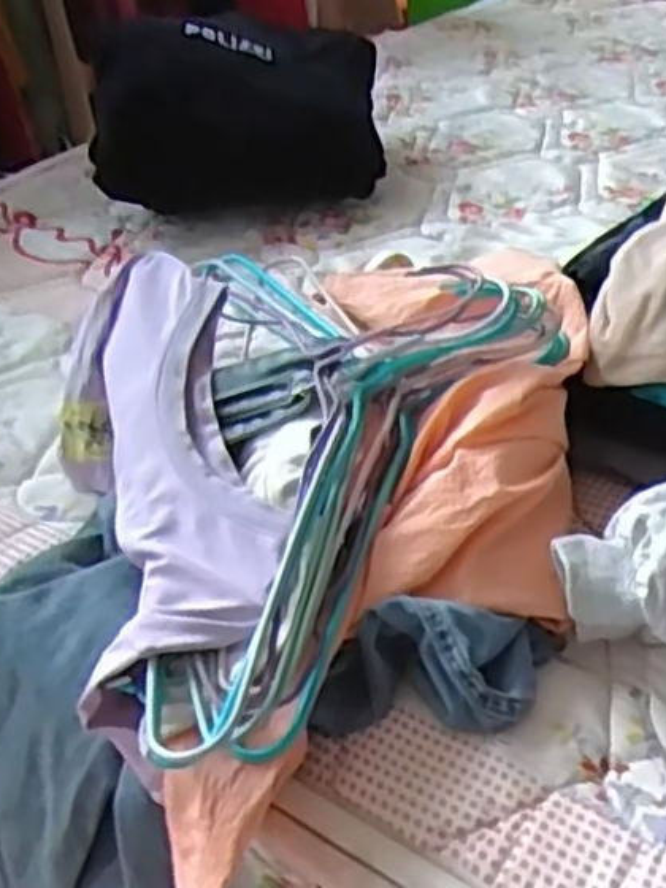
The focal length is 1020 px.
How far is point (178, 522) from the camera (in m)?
0.50
